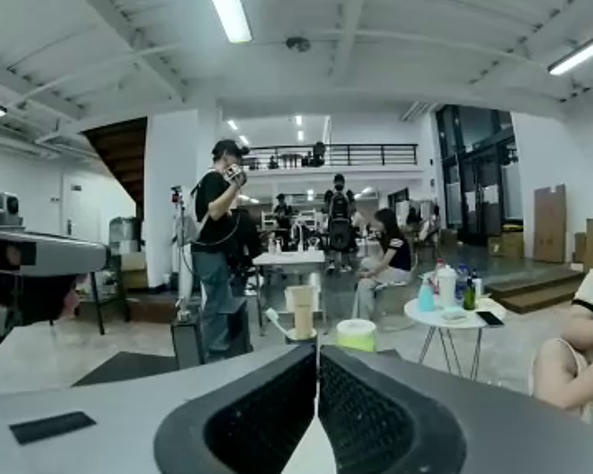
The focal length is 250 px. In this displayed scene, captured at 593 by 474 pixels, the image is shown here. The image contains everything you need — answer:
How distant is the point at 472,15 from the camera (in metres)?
1.409

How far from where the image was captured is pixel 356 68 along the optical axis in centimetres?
250.5

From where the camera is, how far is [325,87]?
8.628 feet

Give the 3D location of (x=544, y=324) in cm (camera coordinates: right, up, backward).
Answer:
(251.7, -94.1, -183.2)

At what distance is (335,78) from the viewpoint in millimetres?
2536

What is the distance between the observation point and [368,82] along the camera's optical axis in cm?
253.3

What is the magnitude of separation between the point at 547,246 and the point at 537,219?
19.21 inches

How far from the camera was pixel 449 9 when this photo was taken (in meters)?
1.409

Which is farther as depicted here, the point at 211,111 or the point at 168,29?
the point at 211,111

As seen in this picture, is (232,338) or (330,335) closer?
(232,338)

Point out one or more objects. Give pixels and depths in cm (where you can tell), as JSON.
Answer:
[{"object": "green-topped container", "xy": [358, 332], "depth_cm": 54.8}, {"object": "standing person", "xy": [219, 246]}]

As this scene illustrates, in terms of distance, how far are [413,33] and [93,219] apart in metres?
6.699

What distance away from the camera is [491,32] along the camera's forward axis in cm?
154.2

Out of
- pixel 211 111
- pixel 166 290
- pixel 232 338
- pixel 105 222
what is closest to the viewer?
pixel 232 338

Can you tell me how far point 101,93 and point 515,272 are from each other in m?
6.243

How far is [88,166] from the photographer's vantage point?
4723 mm

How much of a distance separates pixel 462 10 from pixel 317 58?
59.64 inches

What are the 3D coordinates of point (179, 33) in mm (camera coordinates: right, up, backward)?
(-1103, 1822, -1807)
